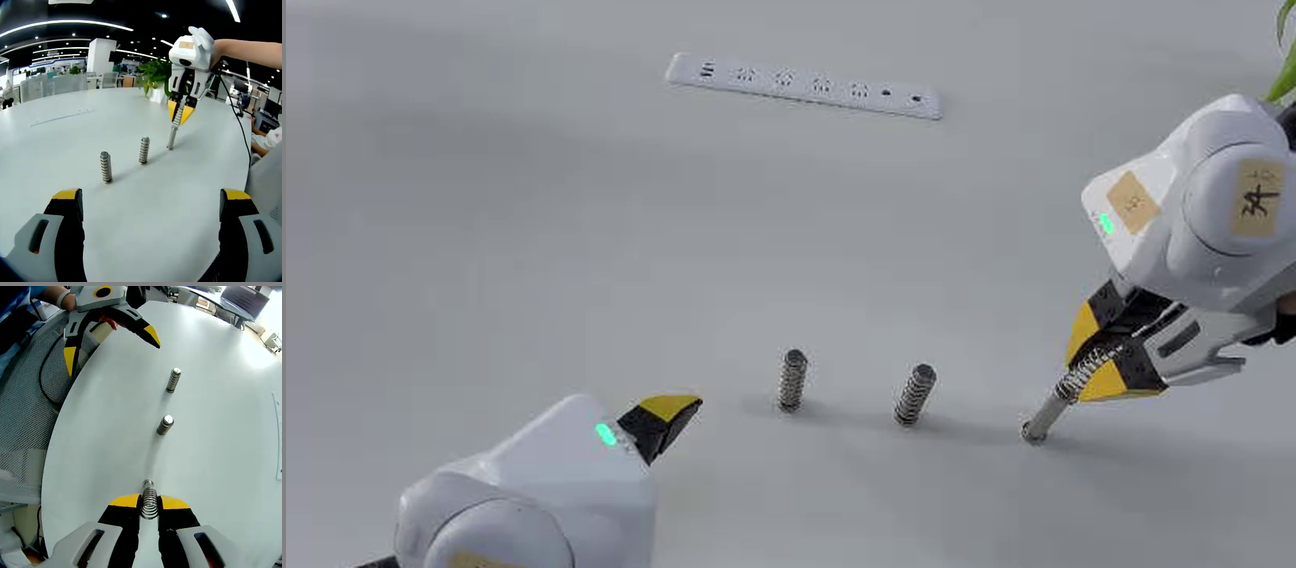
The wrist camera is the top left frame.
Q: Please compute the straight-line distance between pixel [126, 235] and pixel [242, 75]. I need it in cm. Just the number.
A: 667.3
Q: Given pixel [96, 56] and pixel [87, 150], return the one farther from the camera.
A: pixel [96, 56]
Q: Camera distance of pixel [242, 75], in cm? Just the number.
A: 371.1
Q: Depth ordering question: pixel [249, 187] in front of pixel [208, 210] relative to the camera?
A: No.
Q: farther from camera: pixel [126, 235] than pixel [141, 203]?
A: No.
